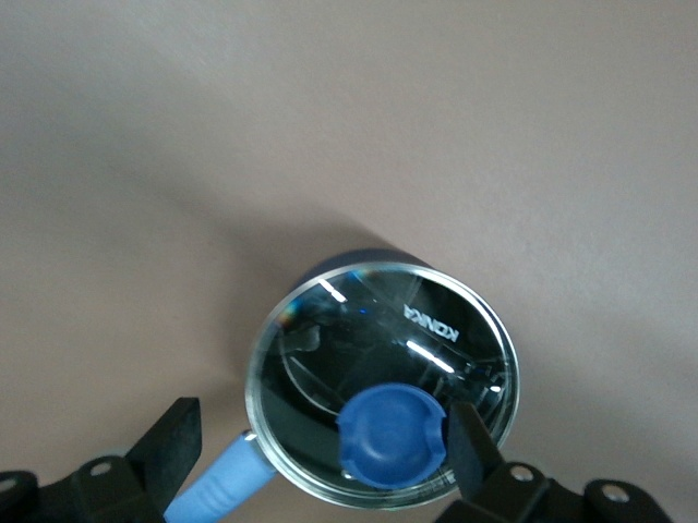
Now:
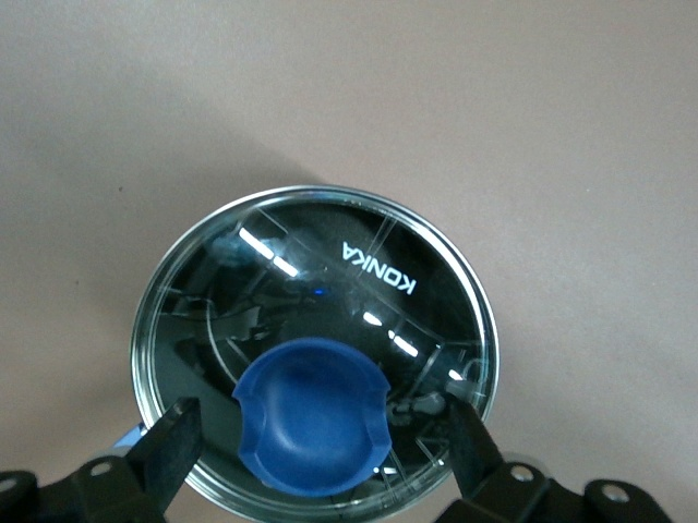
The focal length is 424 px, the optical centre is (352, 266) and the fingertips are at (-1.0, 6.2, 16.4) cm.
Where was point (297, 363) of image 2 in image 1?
[378, 401]
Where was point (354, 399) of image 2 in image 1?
[418, 422]
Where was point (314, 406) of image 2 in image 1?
[389, 429]
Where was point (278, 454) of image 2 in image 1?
[366, 461]
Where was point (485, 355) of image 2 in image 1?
[508, 369]
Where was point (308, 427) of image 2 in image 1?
[386, 442]
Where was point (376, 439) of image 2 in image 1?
[435, 449]
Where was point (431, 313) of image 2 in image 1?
[464, 341]
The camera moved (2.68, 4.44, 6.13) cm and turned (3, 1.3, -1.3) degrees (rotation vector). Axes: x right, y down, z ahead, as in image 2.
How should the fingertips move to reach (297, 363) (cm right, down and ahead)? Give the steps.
Same point in image 1: (378, 401)
Lens distortion: small
With the camera's turn undone = (378, 401) rotated by (-3, -1.3, 1.3) degrees = (365, 426)
Shift in x = 365 - 297 = 68 px
Pixels from centre = 365 - 352 = 13 px
Depth = (focal length * move right - pixels from centre * move ahead) / shift = (424 * 2.68 - 13 * 6.13) / 68 = (1136.32 - 79.69) / 68 = 1056.63 / 68 = 15.5 cm
Right of the camera = (x - centre x) * depth / focal length = (297 - 352) * 15.5 / 424 = -2.0 cm
Down from the camera = (y - centre y) * depth / focal length = (363 - 266) * 15.5 / 424 = 3.5 cm
Offset = (right, down, depth) - fingertips = (-2.0, 3.5, 15.5) - (-1.0, 6.2, 16.4) = (-1.0, -2.7, -0.9) cm
If I closed now, would that point be between the fingertips? no
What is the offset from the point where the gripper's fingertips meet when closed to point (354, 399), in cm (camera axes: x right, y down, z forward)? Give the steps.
Same point in image 1: (418, 422)
Lens distortion: small
With the camera's turn undone = (418, 422) rotated by (-3, -1.3, 1.3) degrees = (406, 449)
Shift in x = 406 - 354 = 52 px
Pixels from centre = 406 - 352 = 54 px
Depth = (focal length * move right - pixels from centre * move ahead) / shift = (424 * 2.68 - 54 * 6.13) / 52 = (1136.32 - 331.02) / 52 = 805.3 / 52 = 15.5 cm
Right of the camera = (x - centre x) * depth / focal length = (354 - 352) * 15.5 / 424 = 0.1 cm
Down from the camera = (y - centre y) * depth / focal length = (399 - 266) * 15.5 / 424 = 4.9 cm
Offset = (right, down, depth) - fingertips = (0.1, 4.9, 15.5) - (-1.0, 6.2, 16.4) = (1.1, -1.3, -0.9) cm
If I closed now, would that point be between the fingertips? maybe
